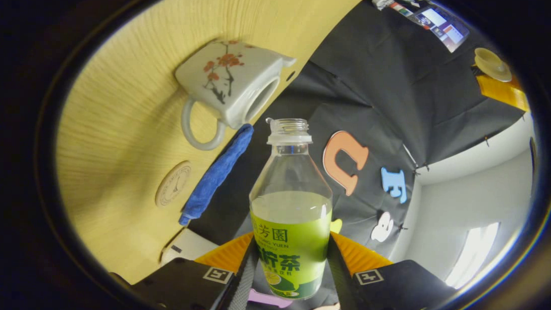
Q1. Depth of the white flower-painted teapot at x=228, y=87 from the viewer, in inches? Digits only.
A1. 3.6

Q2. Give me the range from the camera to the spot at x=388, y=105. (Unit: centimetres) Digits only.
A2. 90.7

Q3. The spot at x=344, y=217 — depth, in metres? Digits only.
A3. 0.696

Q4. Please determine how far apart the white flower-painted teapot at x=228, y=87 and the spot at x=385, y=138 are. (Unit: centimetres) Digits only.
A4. 127.7

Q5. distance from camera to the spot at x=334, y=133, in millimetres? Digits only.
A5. 813

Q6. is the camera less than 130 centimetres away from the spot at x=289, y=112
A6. yes

